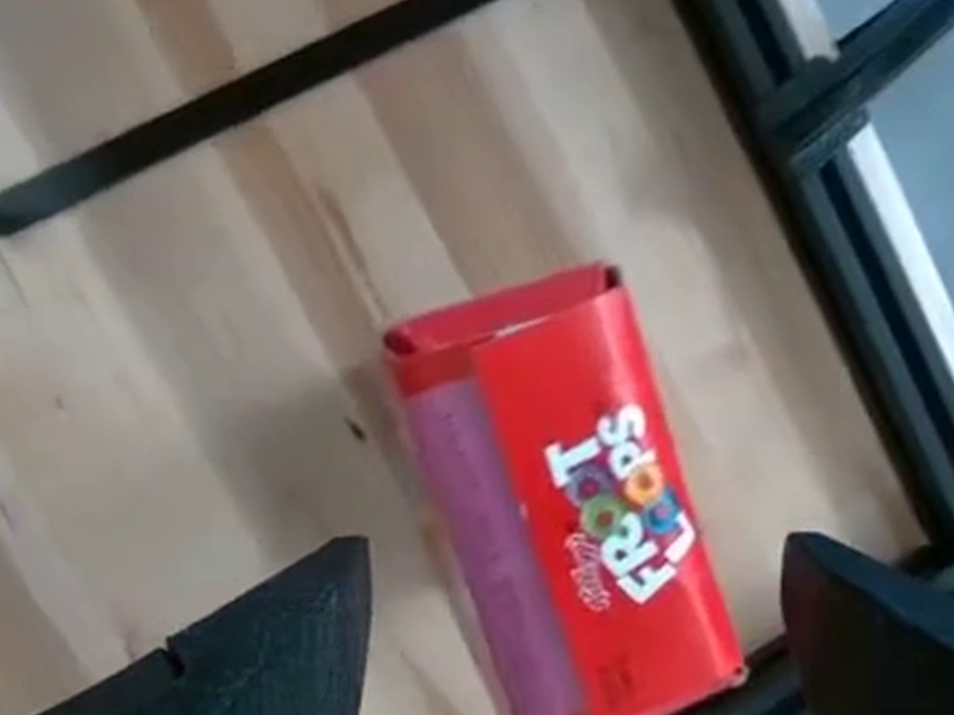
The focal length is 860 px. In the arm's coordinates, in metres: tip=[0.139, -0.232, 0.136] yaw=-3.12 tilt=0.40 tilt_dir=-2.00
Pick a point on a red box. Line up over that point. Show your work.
Red box: at (546, 450)
Going straight down, the gripper lands at: (543, 542)
Error right in the picture ≈ 0.000 m
Error up in the picture ≈ 0.015 m
Picture right, in the arm's axes = (cos(yaw), sin(yaw)) = (cos(-3.12), sin(-3.12)) = (-1.000, -0.022)
Picture up, in the arm's axes = (-sin(yaw), cos(yaw)) = (0.022, -1.000)
Move = error right × picture right + error up × picture up = 0.000 × (-1.000, -0.022) + 0.015 × (0.022, -1.000) = (0.000, -0.015) m
Target = tip + move = (0.139, -0.232) + (0.000, -0.015) = (0.139, -0.247) m
Length of the move = √(0.000² + (-0.015)²) = 0.015 m
Lined up before the move (within 0.02 m)? 0.015 < 0.02, so yes
